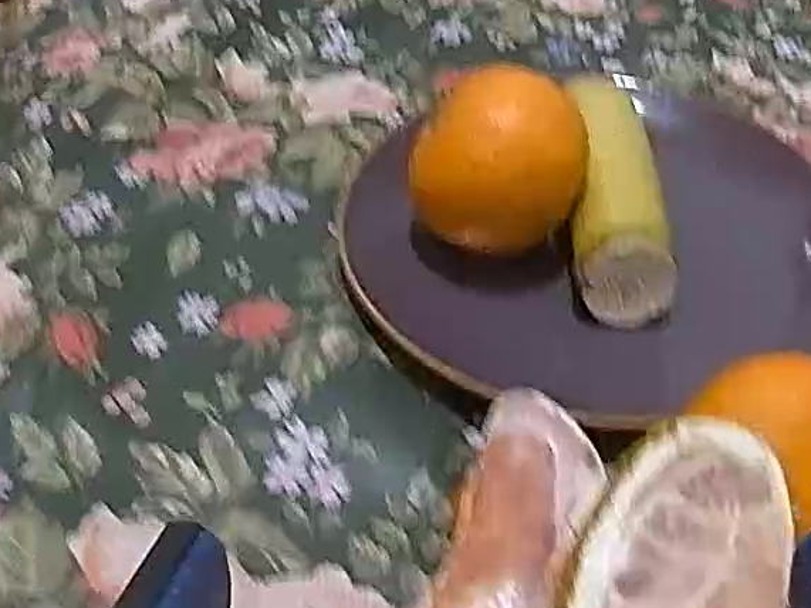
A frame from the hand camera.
[request] Which side of the photo is the dark round plate @ (766, 232) not on, right or left?
[reply] left
[request] Panning which way, right or left, would bring the dark round plate @ (766, 232) through the centre of the view before it exits?
[reply] right
